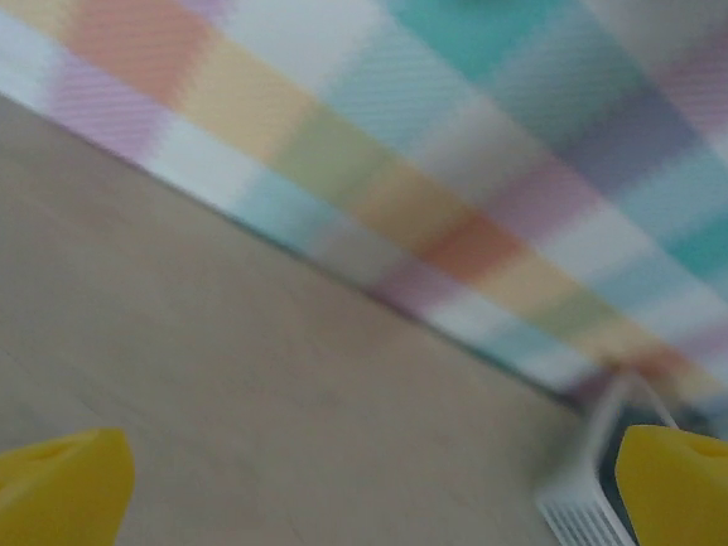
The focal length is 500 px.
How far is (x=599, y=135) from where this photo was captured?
0.396 metres

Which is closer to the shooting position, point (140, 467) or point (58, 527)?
point (58, 527)

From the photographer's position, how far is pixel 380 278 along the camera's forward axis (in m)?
0.554

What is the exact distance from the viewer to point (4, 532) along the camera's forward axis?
6.4 centimetres

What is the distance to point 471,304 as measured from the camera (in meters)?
0.581

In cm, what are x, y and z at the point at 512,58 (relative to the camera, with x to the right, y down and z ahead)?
(10.7, -15.5, 35.2)

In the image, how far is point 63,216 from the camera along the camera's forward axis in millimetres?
388

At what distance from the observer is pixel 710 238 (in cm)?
47.5

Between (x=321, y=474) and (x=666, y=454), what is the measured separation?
383mm

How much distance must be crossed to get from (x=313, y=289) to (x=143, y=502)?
25.0 cm

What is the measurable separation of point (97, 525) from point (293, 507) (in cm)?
34.3

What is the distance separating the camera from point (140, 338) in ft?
1.255

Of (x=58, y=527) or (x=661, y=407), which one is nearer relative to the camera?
(x=58, y=527)

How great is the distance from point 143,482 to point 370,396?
0.226 metres

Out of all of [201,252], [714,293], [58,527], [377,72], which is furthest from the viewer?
[714,293]

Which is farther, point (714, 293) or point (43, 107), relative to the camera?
point (714, 293)

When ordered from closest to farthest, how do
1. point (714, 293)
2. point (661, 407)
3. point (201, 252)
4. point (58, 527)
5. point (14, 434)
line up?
point (58, 527) → point (14, 434) → point (201, 252) → point (714, 293) → point (661, 407)

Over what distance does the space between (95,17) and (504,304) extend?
18.74 inches

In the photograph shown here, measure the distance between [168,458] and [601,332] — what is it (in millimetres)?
506

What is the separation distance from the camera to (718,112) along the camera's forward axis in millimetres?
372

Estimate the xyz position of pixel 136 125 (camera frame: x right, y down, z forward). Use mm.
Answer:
(-194, -126, 420)

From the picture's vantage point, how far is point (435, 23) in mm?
337

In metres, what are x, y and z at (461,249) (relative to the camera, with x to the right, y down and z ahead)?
(0.100, -0.025, 0.511)
